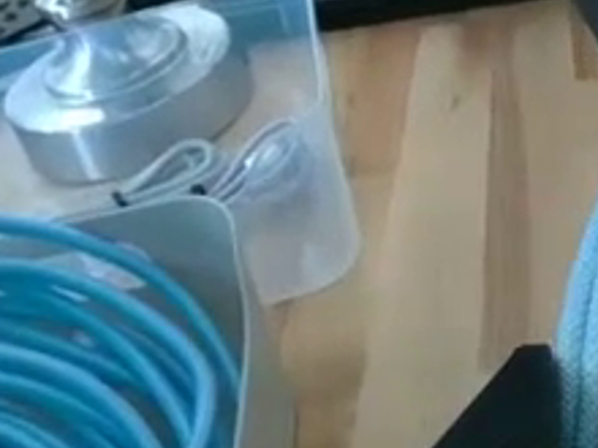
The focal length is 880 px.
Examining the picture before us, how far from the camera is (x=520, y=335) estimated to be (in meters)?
0.311

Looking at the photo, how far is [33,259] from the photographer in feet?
1.015

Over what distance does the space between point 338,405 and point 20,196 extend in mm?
246

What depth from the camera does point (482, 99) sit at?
1.415 ft

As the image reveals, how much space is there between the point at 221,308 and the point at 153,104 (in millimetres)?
185

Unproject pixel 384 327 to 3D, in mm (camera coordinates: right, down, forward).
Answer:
(33, 39, 336)

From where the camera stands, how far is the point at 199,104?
474 millimetres

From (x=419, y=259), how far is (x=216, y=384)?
0.373 ft

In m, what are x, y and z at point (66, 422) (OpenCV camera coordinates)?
(-0.065, 0.058, 0.277)

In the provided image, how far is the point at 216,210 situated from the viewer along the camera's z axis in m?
0.310

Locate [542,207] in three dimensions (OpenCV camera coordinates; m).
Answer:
(0.101, -0.007, 0.358)

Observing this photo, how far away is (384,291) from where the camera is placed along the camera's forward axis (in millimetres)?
350

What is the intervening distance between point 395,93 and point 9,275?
0.229 m

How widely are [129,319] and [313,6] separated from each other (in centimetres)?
27.1

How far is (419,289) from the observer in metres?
0.345

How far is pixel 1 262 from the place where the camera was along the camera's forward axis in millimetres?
296

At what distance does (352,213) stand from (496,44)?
145mm

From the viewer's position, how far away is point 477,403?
88 millimetres
